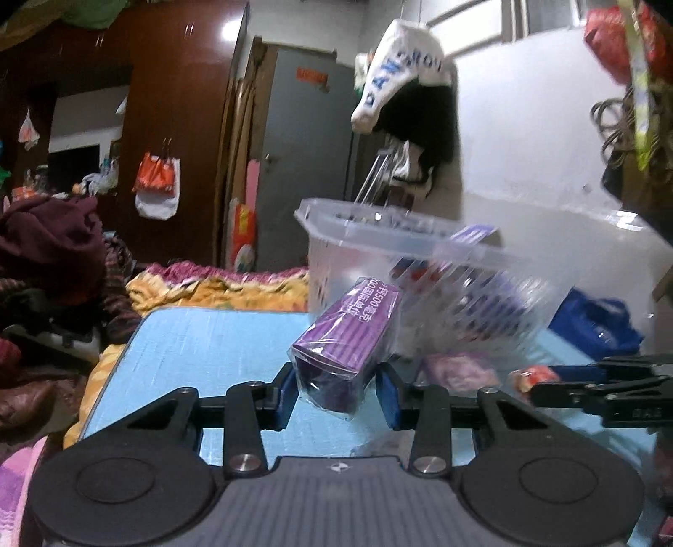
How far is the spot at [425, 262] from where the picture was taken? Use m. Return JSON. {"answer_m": 0.21}
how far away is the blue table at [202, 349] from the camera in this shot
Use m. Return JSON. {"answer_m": 0.26}
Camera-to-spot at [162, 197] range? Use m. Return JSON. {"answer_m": 1.85}
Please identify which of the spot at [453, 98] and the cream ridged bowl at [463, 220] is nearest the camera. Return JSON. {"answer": null}
